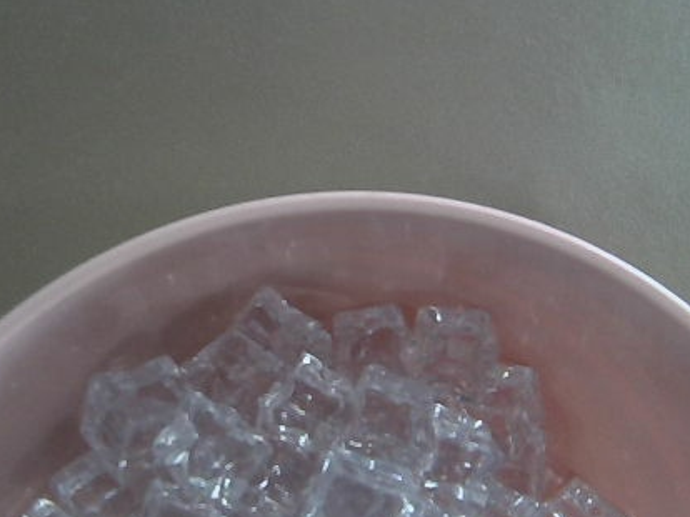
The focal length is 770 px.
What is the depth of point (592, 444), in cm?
20.2
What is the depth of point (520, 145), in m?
0.25
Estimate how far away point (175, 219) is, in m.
0.24
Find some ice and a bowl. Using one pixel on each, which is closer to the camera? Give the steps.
Ice: at (369, 334), depth: about 20.2 cm
Bowl: at (662, 414), depth: about 17.2 cm
Depths: 17.2 < 20.2
Closer to the camera: bowl
